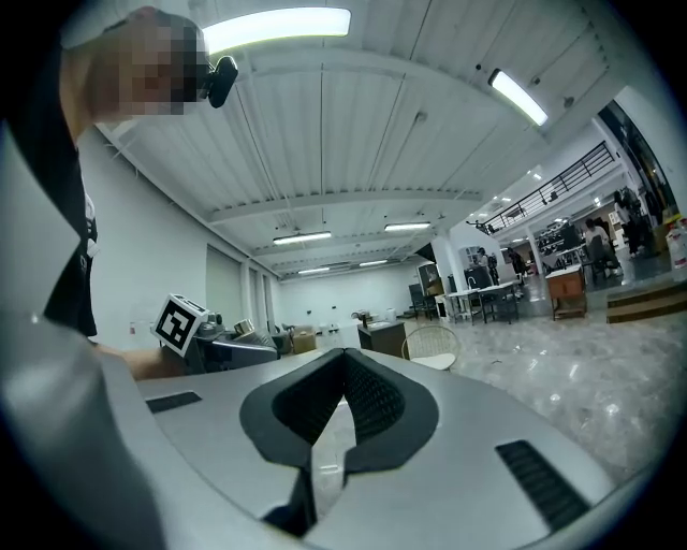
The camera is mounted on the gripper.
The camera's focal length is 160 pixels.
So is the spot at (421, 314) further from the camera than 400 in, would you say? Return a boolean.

false

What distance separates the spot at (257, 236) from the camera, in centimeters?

349.9 cm

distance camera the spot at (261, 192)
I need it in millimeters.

2193 mm

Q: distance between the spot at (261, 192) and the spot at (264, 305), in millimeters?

3457 mm

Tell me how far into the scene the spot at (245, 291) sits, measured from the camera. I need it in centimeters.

384.5 cm

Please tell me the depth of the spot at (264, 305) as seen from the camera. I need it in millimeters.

4532 mm

